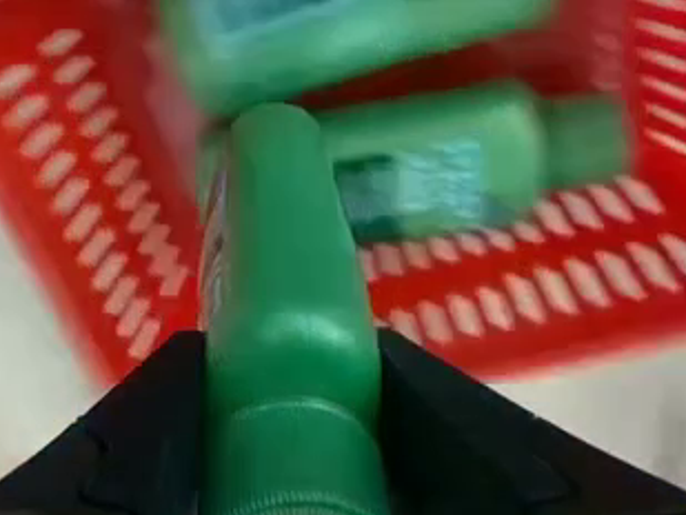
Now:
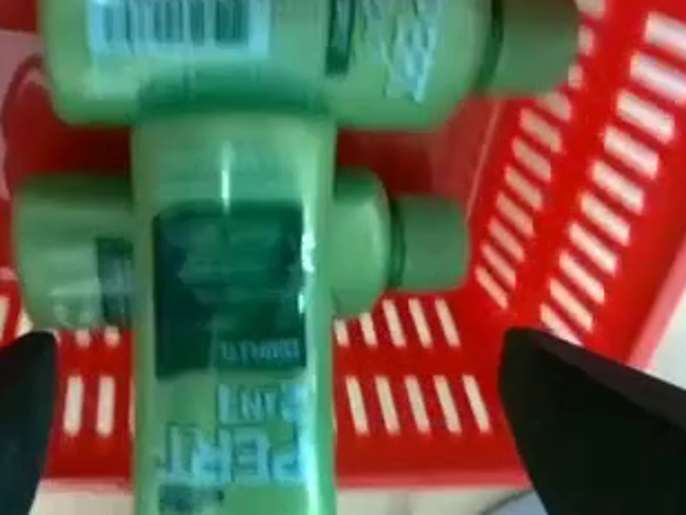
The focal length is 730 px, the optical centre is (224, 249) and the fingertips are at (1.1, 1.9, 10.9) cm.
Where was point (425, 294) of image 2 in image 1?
[597, 179]
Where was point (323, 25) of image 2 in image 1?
out of view
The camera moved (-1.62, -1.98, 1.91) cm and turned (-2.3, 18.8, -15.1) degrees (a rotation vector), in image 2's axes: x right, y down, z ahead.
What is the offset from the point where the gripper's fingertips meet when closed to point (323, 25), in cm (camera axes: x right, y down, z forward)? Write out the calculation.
Same point in image 1: out of view, so can't triangulate
Estimated depth ≈ 12.6 cm
Right of the camera = (x − centre x) × depth ÷ focal length = (323 − 224) × 12.6 ÷ 730 = 1.7 cm
Down from the camera = (y − centre y) × depth ÷ focal length = (25 − 249) × 12.6 ÷ 730 = -3.9 cm
From the fingertips = (right, down, depth) − fingertips = (1.7, -3.9, 12.6) − (1.1, 1.9, 10.9) = (0.6, -5.8, 1.7) cm
Would closing now pinch that exact spot? no
